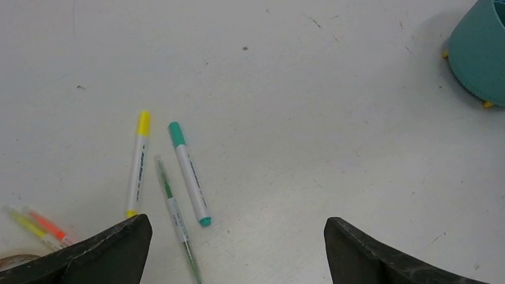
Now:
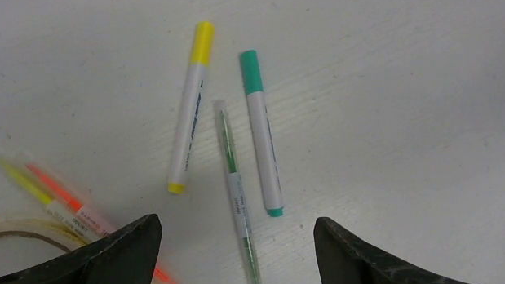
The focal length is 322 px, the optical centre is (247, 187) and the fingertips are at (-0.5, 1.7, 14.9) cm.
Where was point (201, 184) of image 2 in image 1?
[149, 209]
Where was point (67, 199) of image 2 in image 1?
[55, 232]
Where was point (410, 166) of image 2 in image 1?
[304, 177]
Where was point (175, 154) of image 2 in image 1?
[129, 192]
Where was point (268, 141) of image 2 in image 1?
[191, 174]
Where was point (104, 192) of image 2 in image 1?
[82, 224]
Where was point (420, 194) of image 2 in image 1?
[317, 196]
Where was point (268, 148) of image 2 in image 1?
[192, 179]
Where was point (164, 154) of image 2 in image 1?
[122, 195]
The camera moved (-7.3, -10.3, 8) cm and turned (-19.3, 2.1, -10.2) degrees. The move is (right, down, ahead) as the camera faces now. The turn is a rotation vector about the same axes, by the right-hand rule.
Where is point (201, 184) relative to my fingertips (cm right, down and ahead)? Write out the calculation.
Same point in image 1: (149, 209)
Lens distortion: small
With the camera's turn undone = (149, 209) rotated by (19.3, -2.1, 10.2) degrees = (139, 78)
Shift in y = 78 - 184 = -106 px
Pixels from centre = 78 - 187 = -109 px
Depth = (focal length * move down - pixels from centre * move ahead) / shift = (322 * (-10.3) - (-109) * 8) / (-106) = (-3316.6 - (-872)) / (-106) = -2444.6 / (-106) = 23.1 cm
Right of the camera = (x - centre x) * depth / focal length = (201 - 247) * 23.1 / 322 = -3.3 cm
Down from the camera = (y - centre y) * depth / focal length = (184 - 187) * 23.1 / 322 = -0.2 cm
From the fingertips = (right, down, depth) - fingertips = (-3.3, -0.2, 23.1) - (-0.5, 1.7, 14.9) = (-2.8, -1.9, 8.2) cm
Between the fingers? no
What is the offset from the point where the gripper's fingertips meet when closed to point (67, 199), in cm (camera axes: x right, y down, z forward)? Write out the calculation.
Same point in image 1: (55, 232)
Lens distortion: small
With the camera's turn undone = (55, 232) rotated by (19.3, -2.1, 10.2) degrees = (38, 85)
Shift in y = 85 - 199 = -114 px
Pixels from centre = 85 - 187 = -102 px
Depth = (focal length * move down - pixels from centre * move ahead) / shift = (322 * (-10.3) - (-102) * 8) / (-114) = (-3316.6 - (-816)) / (-114) = -2500.6 / (-114) = 21.9 cm
Right of the camera ≈ -12.4 cm
Down from the camera ≈ 0.8 cm
From the fingertips = (right, down, depth) - fingertips = (-12.4, 0.8, 21.9) - (-0.5, 1.7, 14.9) = (-11.9, -0.9, 7.0) cm
Between the fingers? no
